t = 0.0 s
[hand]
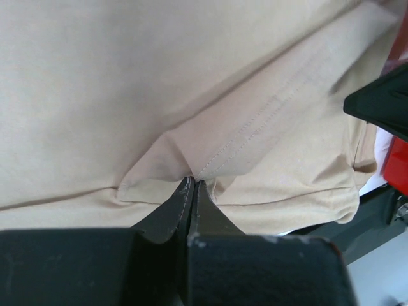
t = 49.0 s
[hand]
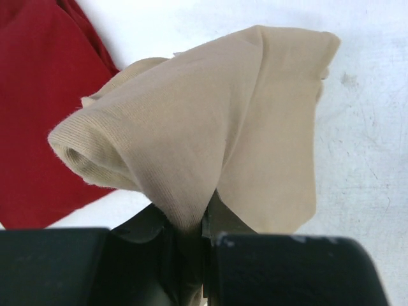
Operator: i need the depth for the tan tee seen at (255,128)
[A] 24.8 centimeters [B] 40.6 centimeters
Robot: [A]
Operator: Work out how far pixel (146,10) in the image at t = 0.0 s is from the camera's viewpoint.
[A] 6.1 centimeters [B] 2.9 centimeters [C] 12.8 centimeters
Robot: [C]
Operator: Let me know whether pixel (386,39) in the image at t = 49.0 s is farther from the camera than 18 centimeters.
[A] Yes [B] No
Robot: [A]
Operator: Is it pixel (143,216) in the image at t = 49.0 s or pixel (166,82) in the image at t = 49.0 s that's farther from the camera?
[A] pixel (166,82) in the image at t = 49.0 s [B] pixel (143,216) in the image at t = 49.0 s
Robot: [A]
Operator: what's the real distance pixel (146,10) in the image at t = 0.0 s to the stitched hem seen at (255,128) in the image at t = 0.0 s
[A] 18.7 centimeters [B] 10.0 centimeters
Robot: [B]
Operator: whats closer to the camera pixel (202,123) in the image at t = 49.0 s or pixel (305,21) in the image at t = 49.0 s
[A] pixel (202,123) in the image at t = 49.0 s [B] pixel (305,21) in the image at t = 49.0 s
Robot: [A]
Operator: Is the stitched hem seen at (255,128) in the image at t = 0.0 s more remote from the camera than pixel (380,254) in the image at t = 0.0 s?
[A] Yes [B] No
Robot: [B]
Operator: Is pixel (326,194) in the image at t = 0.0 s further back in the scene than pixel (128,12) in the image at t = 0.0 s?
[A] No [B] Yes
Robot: [B]
